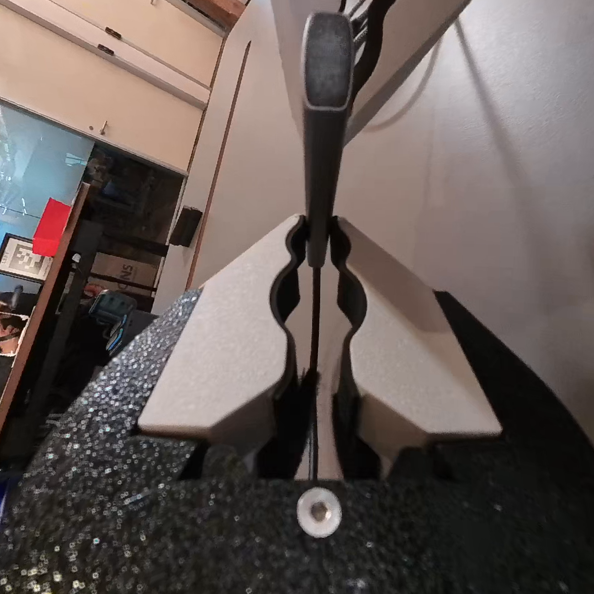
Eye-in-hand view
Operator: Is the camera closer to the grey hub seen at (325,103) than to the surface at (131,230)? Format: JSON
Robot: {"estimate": true}
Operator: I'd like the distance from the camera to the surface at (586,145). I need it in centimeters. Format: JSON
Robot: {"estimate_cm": 12.9}
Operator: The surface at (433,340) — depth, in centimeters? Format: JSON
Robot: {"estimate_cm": 8.1}
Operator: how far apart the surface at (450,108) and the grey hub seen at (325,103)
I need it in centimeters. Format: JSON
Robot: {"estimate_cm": 15.8}
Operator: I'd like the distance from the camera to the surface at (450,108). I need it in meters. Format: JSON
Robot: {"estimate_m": 0.188}
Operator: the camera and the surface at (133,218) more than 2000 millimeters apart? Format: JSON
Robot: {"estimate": true}
